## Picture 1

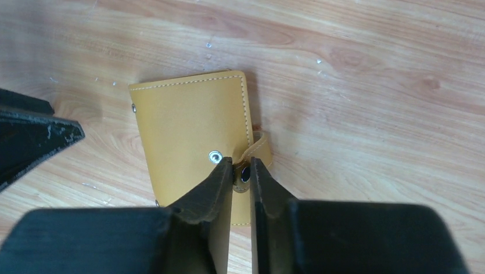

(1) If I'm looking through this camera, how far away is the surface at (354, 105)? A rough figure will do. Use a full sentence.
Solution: In this image, the depth of the surface at (354, 105) is roughly 152 mm.
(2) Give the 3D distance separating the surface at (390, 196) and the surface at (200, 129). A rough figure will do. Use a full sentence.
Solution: Between the surface at (390, 196) and the surface at (200, 129), the distance is 131 mm.
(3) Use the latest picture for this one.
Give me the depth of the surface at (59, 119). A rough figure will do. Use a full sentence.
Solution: From the lens, the surface at (59, 119) is about 151 mm away.
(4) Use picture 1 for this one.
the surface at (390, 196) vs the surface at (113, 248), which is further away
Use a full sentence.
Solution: Out of the surface at (390, 196) and the surface at (113, 248), the one further from the camera is the surface at (390, 196).
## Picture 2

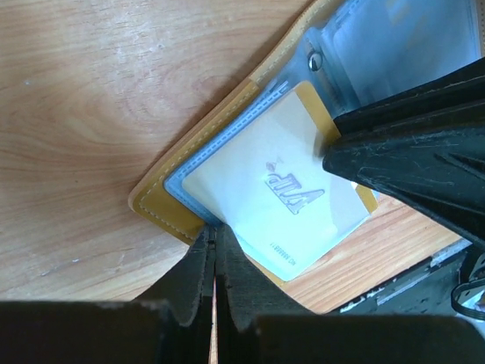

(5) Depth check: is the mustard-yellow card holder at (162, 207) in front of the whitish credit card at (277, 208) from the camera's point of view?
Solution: Yes
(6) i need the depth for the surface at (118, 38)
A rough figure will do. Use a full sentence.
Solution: From the viewpoint of this photo, the surface at (118, 38) is 99 mm away.
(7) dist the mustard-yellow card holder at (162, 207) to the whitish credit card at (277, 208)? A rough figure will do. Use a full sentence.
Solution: distance from the mustard-yellow card holder at (162, 207) to the whitish credit card at (277, 208) is roughly 47 mm
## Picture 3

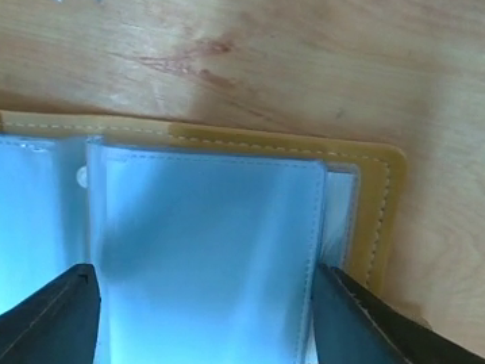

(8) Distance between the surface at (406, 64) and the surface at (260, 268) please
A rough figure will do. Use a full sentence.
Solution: The surface at (406, 64) and the surface at (260, 268) sit about 61 mm from each other.
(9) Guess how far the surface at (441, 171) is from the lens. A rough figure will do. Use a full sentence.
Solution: The surface at (441, 171) sits 143 mm from the camera.
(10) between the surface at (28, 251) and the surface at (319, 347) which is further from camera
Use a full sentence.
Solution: Of the pair the surface at (28, 251) and the surface at (319, 347), the one farther out is the surface at (28, 251).
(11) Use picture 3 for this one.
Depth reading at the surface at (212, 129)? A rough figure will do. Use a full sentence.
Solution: Relative to the camera, the surface at (212, 129) sits at a depth of 144 mm.
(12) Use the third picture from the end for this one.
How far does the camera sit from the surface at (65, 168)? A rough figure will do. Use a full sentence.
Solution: The surface at (65, 168) appears at a camera distance of 207 mm.
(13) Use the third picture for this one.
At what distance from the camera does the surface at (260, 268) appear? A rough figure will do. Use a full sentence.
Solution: Relative to the camera, the surface at (260, 268) sits at a depth of 151 mm.
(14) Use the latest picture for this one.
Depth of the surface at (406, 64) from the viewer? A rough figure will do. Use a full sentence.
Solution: The surface at (406, 64) has a depth from the camera of 135 mm.
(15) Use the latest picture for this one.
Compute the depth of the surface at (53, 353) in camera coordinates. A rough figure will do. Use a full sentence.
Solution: From where the picture was taken, the surface at (53, 353) is about 101 mm away.
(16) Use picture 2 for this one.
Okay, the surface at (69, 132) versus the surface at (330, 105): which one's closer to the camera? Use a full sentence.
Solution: In the comparison between the surface at (69, 132) and the surface at (330, 105), the closer to the camera is the surface at (69, 132).
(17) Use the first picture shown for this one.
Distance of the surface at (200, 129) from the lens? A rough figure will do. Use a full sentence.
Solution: The surface at (200, 129) appears at a camera distance of 157 mm.
